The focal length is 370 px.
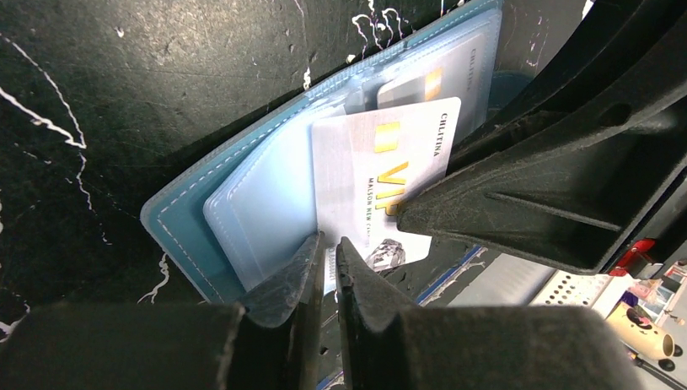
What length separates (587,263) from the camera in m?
0.146

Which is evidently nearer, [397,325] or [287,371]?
[397,325]

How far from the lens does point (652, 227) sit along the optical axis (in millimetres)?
136

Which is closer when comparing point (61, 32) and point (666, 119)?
point (61, 32)

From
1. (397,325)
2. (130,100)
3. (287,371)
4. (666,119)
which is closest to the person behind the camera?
(397,325)

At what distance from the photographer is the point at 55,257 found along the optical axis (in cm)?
8.7

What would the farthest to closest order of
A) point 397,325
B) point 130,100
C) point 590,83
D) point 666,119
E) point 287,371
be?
point 590,83 → point 666,119 → point 130,100 → point 287,371 → point 397,325

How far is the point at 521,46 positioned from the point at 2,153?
8.50 inches

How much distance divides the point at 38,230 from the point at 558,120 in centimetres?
16.7

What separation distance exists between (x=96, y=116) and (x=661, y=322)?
11.821ft

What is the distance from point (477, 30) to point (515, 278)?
44.2 centimetres

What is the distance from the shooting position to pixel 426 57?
0.133 metres

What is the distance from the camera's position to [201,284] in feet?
0.393

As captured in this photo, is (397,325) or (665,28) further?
(665,28)

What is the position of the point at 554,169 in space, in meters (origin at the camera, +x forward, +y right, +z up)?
(0.133, 0.076, 0.009)

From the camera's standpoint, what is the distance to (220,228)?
0.365 feet

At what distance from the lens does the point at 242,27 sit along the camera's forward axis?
0.091m

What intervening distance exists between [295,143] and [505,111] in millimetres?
90

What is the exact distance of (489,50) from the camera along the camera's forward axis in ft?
0.515

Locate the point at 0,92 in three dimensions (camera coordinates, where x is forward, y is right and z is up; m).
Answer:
(0.066, -0.065, 0.019)

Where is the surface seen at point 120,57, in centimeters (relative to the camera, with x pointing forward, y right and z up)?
(7.7, -4.8, 3.0)

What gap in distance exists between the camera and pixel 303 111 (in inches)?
4.44

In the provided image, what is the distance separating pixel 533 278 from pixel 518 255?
1.774 ft
